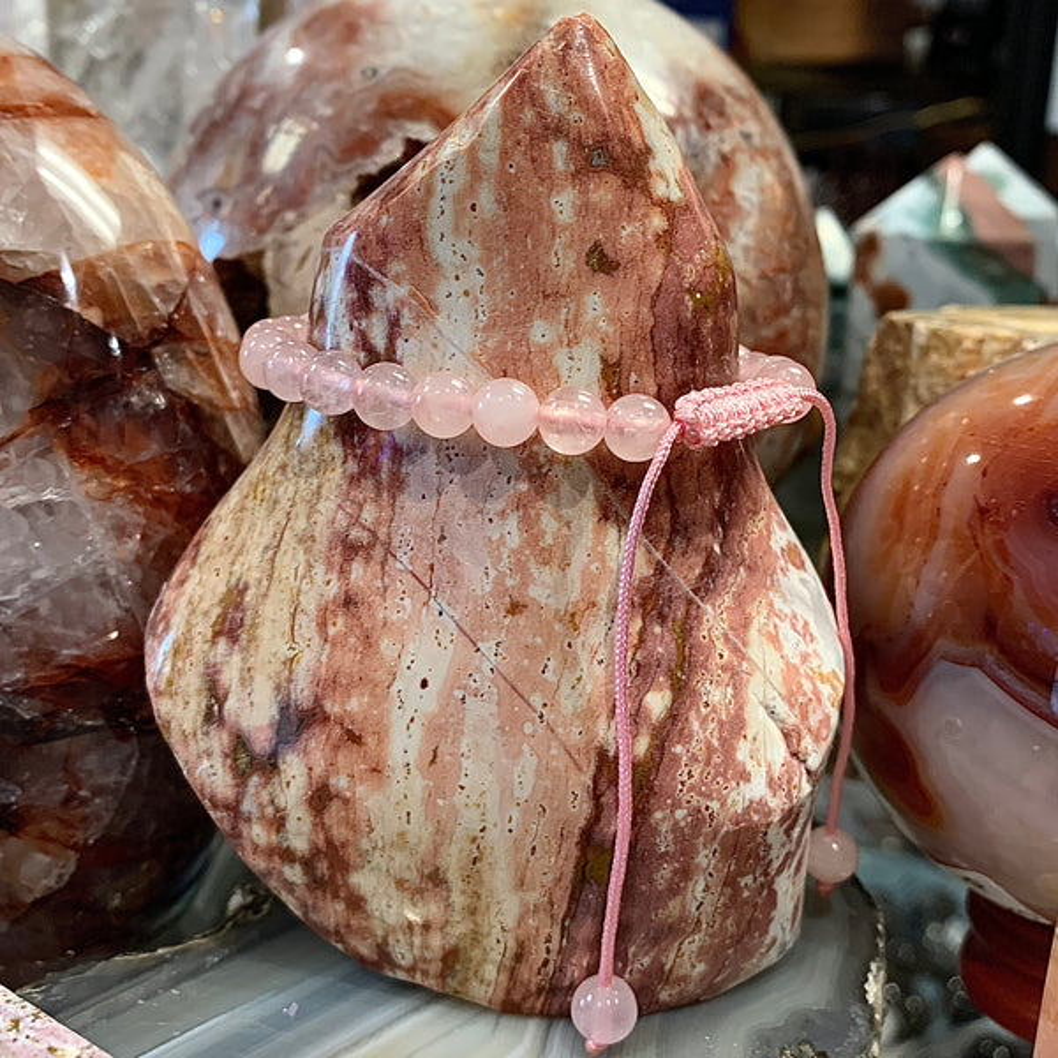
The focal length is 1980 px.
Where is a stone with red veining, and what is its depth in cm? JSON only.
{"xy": [494, 588], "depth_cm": 24.2}
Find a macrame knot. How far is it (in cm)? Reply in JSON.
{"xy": [739, 409], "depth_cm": 24.1}
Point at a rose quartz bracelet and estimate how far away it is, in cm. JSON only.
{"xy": [579, 432], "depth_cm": 23.6}
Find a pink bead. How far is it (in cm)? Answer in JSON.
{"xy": [603, 1011], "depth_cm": 24.1}
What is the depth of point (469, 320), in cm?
24.2
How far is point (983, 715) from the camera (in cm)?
26.0
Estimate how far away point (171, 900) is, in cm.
28.6
